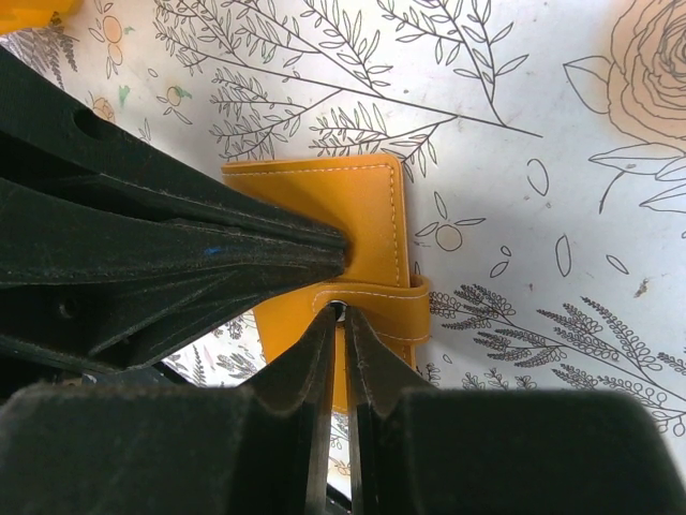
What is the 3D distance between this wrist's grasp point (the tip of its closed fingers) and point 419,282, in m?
0.031

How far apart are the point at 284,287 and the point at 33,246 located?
0.244ft

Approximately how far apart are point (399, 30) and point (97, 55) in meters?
0.156

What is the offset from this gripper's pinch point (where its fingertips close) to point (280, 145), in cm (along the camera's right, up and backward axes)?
(-2.3, 6.5, -1.3)

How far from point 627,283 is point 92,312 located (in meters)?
0.150

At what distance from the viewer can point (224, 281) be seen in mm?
123

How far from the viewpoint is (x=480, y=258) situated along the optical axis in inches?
5.39

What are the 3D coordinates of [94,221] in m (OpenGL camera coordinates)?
(-0.052, 0.008, -0.088)

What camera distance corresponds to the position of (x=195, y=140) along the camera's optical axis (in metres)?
0.184

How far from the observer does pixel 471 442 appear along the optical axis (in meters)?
0.032

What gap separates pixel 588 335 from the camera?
12.8 cm

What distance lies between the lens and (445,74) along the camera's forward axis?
0.121 metres

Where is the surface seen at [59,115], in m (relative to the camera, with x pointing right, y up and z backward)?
(-0.061, 0.031, -0.089)

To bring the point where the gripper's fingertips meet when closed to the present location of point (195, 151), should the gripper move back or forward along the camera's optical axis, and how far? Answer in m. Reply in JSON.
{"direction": "forward", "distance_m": 0.038}

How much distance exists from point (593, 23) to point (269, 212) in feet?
0.310

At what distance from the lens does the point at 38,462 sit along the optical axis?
3.1cm

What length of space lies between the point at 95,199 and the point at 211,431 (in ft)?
0.260

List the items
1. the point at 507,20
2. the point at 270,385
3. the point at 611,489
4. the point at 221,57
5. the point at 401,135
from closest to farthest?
the point at 611,489 < the point at 270,385 < the point at 507,20 < the point at 401,135 < the point at 221,57

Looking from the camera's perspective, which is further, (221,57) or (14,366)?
(221,57)

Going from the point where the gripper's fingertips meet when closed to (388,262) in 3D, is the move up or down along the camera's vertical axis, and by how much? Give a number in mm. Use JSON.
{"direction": "up", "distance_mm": 20}

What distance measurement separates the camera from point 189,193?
106 millimetres

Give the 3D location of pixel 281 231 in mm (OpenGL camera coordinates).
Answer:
(-18, 9, -122)

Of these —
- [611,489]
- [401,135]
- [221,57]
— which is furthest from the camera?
[221,57]

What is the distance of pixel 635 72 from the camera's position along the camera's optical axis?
0.324ft

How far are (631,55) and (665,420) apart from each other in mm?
99

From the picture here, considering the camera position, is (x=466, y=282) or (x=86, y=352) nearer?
(x=86, y=352)
